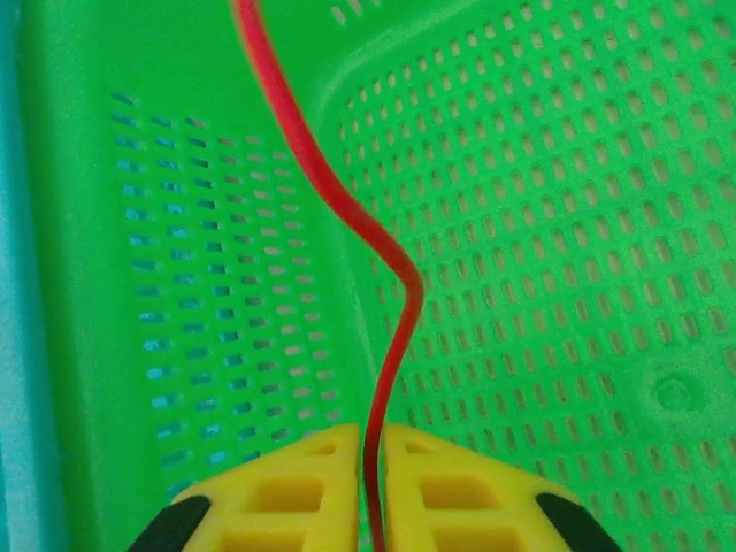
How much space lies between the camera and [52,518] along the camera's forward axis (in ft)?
0.30

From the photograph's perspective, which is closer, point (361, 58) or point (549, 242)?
point (549, 242)

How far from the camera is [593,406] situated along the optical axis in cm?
14.0

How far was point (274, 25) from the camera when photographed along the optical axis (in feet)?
0.54

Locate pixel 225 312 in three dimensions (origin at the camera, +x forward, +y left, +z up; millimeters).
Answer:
(140, 42, -11)

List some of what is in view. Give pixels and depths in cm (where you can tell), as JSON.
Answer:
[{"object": "green basket", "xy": [552, 230], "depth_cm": 14.8}, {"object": "red cable", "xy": [345, 207]}]

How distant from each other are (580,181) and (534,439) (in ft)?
0.28

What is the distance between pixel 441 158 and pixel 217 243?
0.277ft

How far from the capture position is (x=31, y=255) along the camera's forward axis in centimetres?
10.3

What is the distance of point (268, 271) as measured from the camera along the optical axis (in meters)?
0.16

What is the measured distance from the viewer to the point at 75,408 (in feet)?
0.33

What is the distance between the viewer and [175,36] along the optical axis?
14.4 centimetres

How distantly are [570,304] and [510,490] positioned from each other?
9.5 centimetres

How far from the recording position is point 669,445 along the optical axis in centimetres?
13.1

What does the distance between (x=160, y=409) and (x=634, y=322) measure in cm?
13.7

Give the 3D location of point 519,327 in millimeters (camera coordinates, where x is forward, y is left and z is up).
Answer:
(151, -52, -17)

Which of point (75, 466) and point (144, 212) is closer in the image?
point (75, 466)

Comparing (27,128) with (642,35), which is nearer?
(27,128)
